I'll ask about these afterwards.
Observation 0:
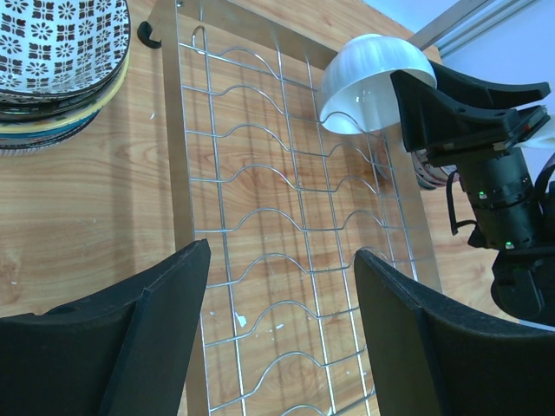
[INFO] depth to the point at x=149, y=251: 25.9 cm
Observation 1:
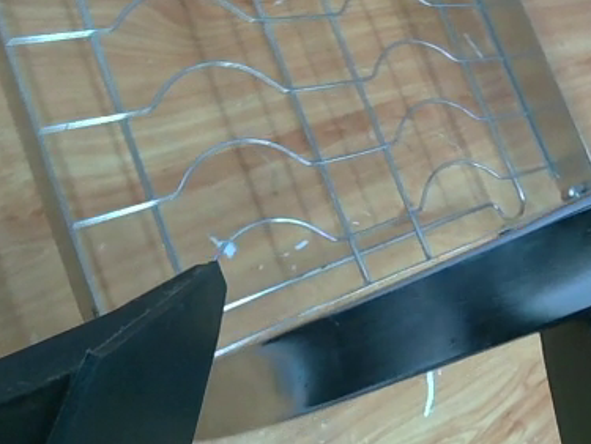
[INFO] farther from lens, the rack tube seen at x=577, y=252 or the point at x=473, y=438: The point at x=473, y=438
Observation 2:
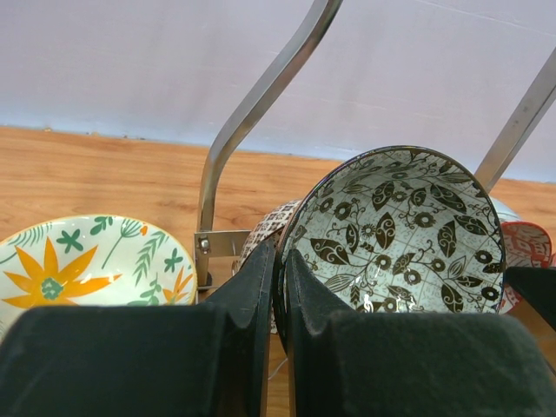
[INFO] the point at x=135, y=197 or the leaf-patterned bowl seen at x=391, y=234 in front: The leaf-patterned bowl seen at x=391, y=234
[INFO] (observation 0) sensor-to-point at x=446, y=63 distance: 82.4 cm
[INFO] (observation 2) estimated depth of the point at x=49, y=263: 22.7 cm
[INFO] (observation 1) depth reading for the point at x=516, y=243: 11.0 cm
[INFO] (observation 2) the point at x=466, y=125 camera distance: 58.4 cm
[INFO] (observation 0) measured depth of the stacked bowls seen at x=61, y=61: 18.0 cm
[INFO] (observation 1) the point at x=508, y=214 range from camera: 40.7 cm
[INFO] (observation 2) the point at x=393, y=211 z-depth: 18.4 cm
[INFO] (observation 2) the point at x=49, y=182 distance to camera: 37.7 cm
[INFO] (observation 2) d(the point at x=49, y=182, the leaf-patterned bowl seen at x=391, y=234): 37.7 cm
